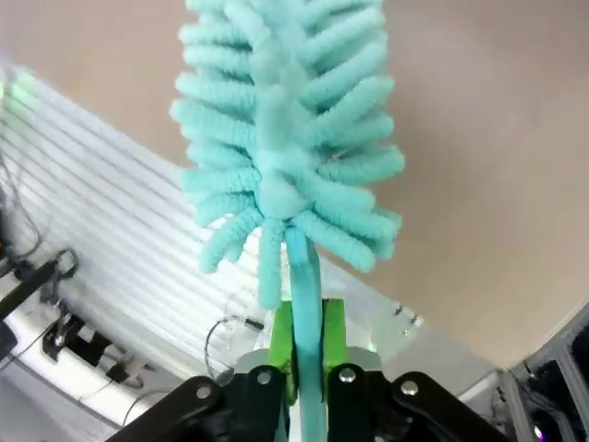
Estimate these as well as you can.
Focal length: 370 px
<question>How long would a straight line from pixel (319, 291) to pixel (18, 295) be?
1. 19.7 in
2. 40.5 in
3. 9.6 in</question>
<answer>1.</answer>
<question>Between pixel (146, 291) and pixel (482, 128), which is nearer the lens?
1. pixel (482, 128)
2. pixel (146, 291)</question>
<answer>1.</answer>
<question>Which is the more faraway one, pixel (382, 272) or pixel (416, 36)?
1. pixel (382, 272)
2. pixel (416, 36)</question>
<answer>1.</answer>
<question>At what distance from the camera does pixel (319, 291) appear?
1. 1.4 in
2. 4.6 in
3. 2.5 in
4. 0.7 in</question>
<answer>2.</answer>
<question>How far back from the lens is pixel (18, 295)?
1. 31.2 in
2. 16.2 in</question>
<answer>2.</answer>
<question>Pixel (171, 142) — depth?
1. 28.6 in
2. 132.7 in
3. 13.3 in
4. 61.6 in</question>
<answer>3.</answer>
